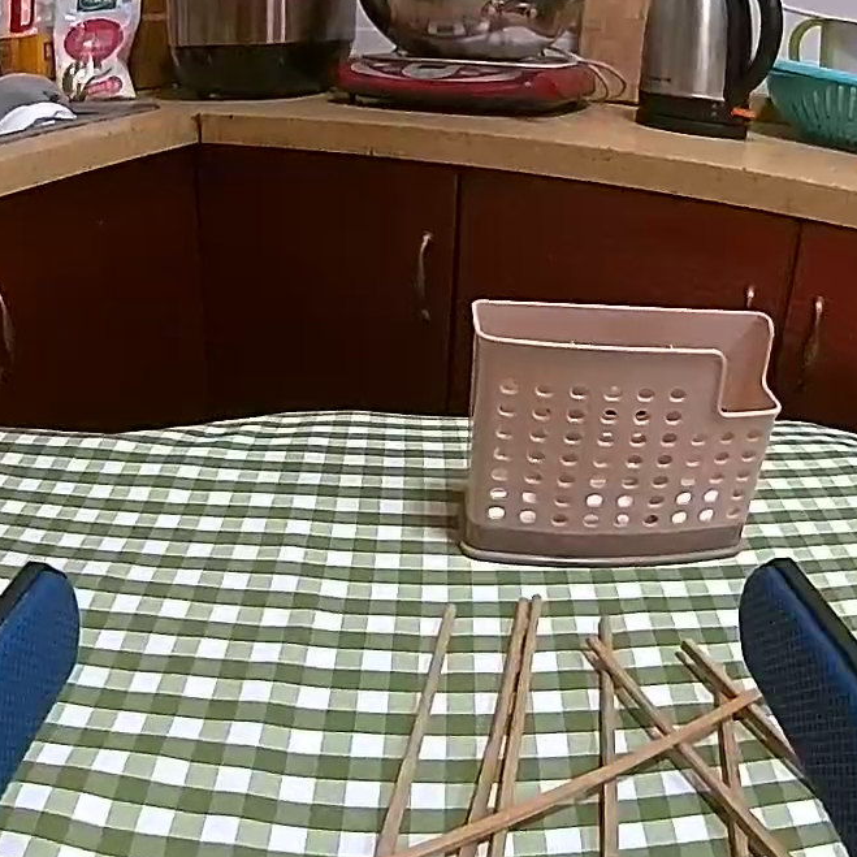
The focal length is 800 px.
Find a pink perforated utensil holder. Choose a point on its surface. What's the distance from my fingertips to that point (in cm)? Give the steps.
Where the fingertips would meet: at (411, 556), depth ≈ 13.1 cm
Pink perforated utensil holder: at (623, 425), depth ≈ 43.0 cm
Ahead = object depth − fingertip depth = 43.0 − 13.1 = 29.9 cm
Right of the fingertips ≈ 11.6 cm
Down from the fingertips ≈ 0.8 cm
Distance = √(ahead² + right² + down²) = √(29.9² + 11.6² + 0.8²) = 32.1 cm
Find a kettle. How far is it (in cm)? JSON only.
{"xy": [704, 56], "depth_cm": 88.8}
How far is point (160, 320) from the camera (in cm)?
97.6
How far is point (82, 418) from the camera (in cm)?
86.9
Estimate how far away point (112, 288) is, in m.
0.883
